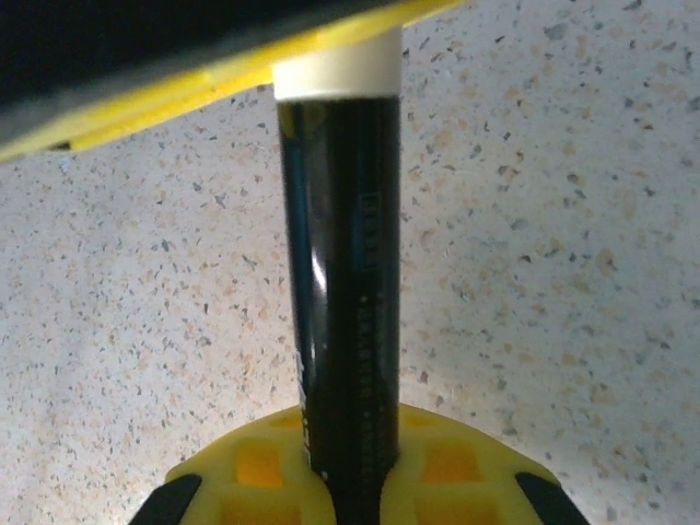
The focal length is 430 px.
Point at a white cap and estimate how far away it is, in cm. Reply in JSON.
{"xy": [337, 68], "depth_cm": 4.7}
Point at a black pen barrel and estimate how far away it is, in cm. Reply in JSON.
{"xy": [345, 275], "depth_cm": 5.4}
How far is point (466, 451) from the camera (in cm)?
7.0
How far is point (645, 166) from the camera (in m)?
0.088
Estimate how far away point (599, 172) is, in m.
0.092
